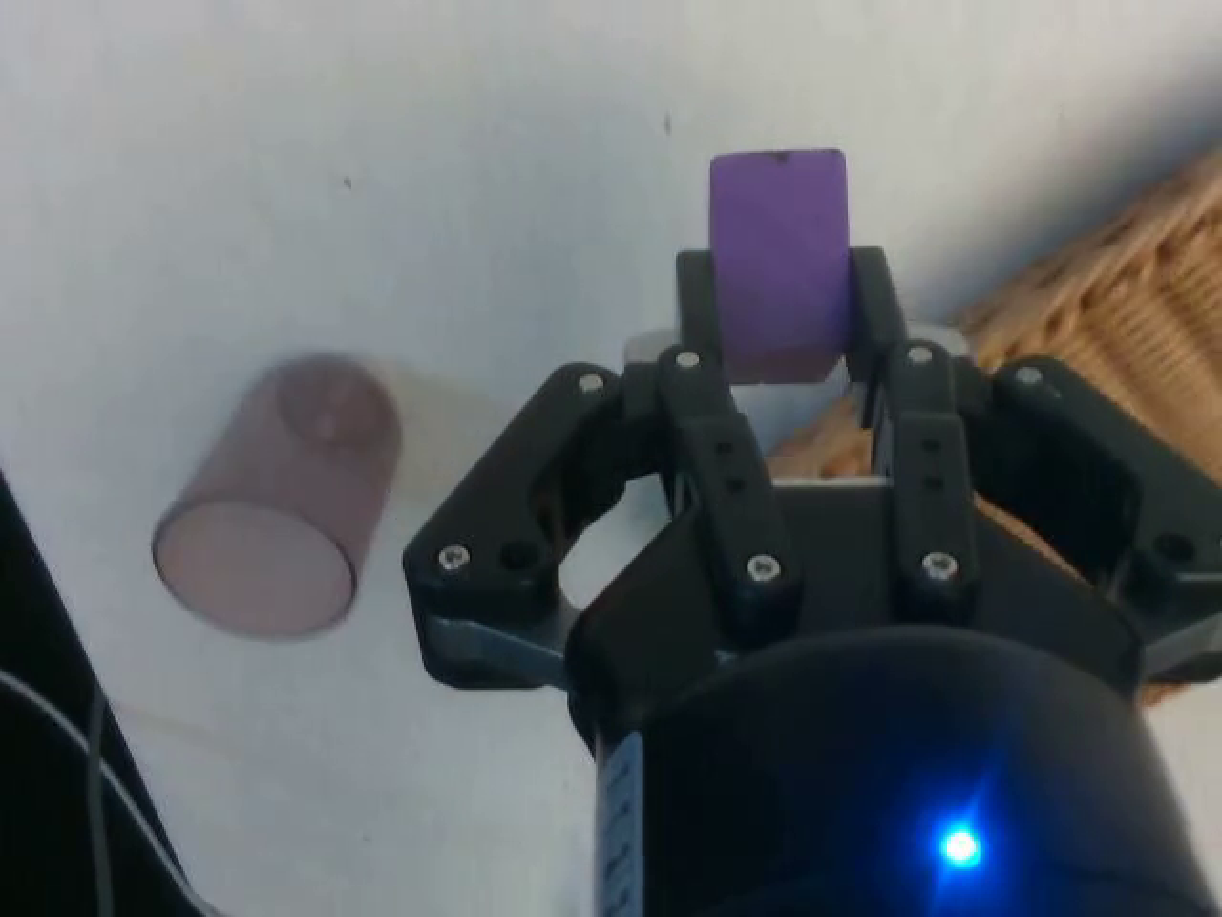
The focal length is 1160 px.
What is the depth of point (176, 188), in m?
0.415
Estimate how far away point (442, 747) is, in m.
0.610
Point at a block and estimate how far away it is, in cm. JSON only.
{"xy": [779, 262], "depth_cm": 21.3}
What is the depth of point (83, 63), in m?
0.388
